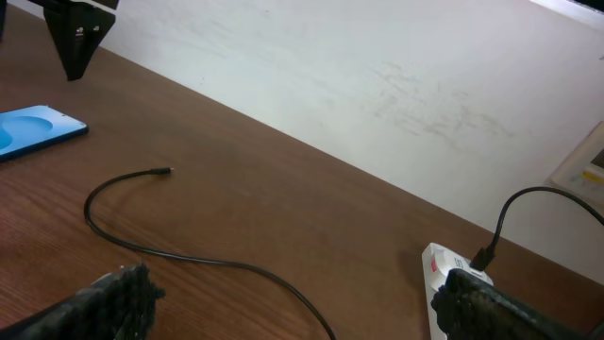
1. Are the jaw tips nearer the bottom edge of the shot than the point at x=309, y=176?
Yes.
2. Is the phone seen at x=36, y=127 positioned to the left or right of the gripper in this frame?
Easy: left.
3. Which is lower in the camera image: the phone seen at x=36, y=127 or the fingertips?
The fingertips are lower in the camera image.
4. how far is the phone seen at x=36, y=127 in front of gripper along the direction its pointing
About 11in, forward only.
